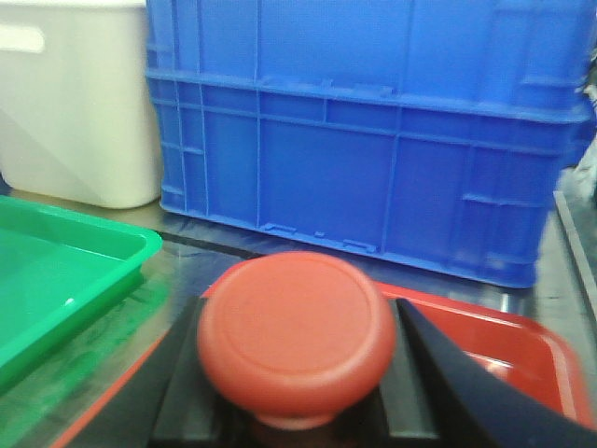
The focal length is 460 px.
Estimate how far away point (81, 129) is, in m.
0.513
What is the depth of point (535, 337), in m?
0.325
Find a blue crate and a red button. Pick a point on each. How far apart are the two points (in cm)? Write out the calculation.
Blue crate: at (471, 51), depth ≈ 37.0 cm
Red button: at (297, 333), depth ≈ 8.7 cm
Gap across the image ≈ 20.4 cm
Depth gap = 37.0 - 8.7 = 28.3 cm
Distance = sqrt(gap across the image^2 + depth gap^2) = sqrt(20.4^2 + 28.3^2) = 34.9 cm
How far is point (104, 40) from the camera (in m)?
0.466
